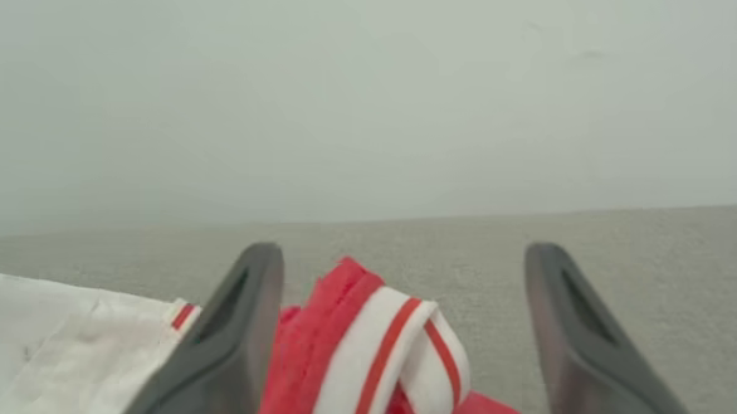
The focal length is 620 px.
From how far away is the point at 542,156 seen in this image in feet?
1.873

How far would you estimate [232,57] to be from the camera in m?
0.557

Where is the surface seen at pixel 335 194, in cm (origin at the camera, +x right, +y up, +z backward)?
(-3.3, 1.3, -60.7)

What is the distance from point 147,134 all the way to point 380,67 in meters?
0.233

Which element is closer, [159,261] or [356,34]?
[159,261]

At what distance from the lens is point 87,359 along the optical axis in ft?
0.806

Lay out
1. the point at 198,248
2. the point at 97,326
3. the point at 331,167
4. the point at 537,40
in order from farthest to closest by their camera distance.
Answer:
the point at 331,167, the point at 537,40, the point at 198,248, the point at 97,326

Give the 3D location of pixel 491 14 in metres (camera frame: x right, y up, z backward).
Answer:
(0.103, 0.164, -0.521)

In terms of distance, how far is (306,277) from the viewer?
360mm

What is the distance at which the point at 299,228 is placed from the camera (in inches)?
17.04

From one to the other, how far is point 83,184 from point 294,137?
22.5 cm

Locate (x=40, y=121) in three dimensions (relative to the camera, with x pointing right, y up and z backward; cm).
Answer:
(-31.6, 8.2, -60.3)

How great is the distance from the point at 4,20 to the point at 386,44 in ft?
1.128

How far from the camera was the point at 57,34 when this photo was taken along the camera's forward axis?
56.3 cm

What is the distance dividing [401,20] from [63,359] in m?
0.390

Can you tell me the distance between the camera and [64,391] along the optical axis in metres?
0.239

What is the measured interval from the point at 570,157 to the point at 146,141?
0.404 meters

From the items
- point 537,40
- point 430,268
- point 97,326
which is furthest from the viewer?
point 537,40

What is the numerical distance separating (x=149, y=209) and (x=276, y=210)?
131 millimetres

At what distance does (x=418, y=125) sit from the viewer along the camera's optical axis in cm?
56.8

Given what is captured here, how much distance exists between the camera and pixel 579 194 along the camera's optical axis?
1.910 feet

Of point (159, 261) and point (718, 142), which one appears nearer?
point (159, 261)

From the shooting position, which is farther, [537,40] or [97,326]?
[537,40]
